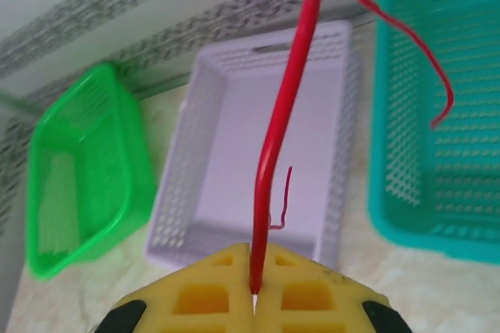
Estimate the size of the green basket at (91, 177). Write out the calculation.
True size ~ 37.2 cm
Opposite edges: (91, 69), (91, 259)
Size in pixels = 259 - 69 = 190 px
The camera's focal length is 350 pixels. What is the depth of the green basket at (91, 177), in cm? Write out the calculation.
Depth = focal length * true size / size in pixels = 350 * 37.2 / 190 = 68.5 cm
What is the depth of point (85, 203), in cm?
71.1
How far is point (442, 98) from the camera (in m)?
0.41
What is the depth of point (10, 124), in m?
0.85
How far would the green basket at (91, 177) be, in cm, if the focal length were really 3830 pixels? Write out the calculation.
Depth = focal length * true size / size in pixels = 3830 * 37.2 / 190 = 749.9 cm
